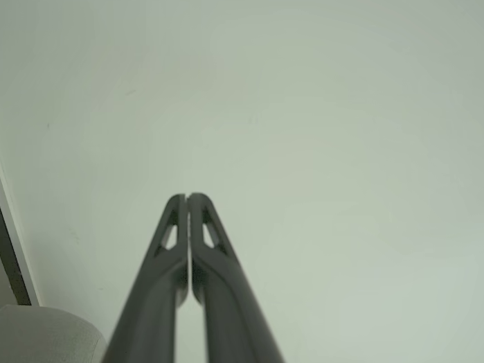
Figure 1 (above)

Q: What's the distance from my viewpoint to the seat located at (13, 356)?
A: 545 mm
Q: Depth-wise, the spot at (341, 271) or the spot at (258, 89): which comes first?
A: The spot at (258, 89)
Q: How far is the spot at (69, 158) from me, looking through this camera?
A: 681 mm
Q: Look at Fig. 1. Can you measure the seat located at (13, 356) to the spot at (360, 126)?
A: 803 mm
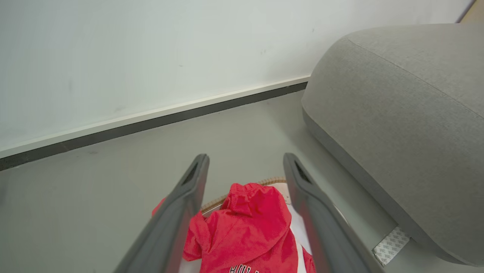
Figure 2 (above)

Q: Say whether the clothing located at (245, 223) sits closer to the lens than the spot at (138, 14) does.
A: Yes
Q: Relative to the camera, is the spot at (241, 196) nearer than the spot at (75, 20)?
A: Yes
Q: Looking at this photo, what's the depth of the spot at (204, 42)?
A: 519 mm
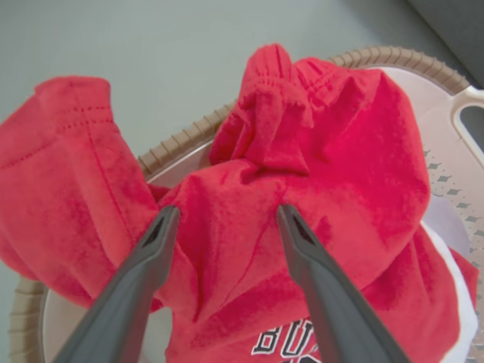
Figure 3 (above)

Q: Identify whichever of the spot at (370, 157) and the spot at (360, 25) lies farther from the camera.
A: The spot at (360, 25)
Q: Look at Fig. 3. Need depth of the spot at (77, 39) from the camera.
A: 297 mm
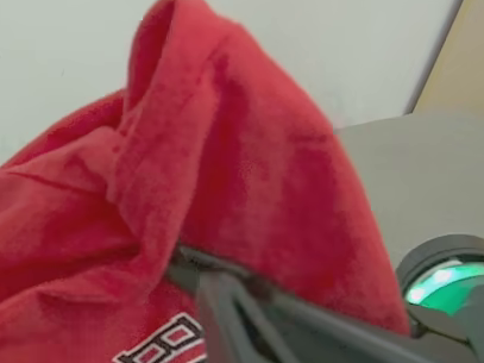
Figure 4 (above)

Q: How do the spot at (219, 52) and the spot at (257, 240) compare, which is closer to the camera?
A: The spot at (219, 52)
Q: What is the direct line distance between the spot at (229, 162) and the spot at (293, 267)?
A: 35 mm
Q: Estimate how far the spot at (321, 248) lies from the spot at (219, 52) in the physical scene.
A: 57 mm
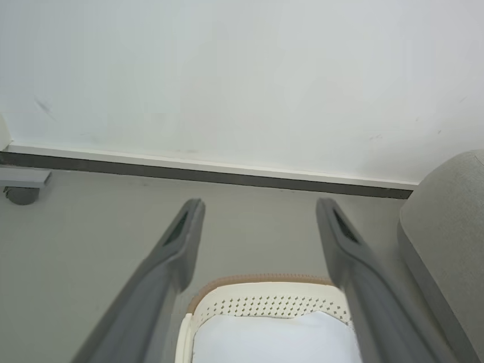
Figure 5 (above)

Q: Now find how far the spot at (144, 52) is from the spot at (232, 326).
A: 572 mm
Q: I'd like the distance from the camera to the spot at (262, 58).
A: 620 mm
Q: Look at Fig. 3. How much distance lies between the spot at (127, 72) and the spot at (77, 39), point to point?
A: 80 mm
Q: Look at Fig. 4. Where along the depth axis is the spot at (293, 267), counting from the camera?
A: 164 mm
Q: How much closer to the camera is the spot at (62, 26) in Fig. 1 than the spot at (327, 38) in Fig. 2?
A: 158 mm
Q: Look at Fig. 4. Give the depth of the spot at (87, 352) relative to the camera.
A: 136 mm
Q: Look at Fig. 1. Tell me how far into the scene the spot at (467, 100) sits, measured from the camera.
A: 746 mm
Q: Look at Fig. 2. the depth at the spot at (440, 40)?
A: 385 mm
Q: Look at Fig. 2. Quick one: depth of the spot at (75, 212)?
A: 438 mm
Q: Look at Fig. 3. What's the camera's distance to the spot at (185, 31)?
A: 323 mm
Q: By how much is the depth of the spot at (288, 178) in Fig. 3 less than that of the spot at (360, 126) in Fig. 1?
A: 622 mm
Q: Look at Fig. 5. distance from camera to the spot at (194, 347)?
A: 412 mm
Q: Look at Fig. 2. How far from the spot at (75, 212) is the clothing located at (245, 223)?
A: 446 mm
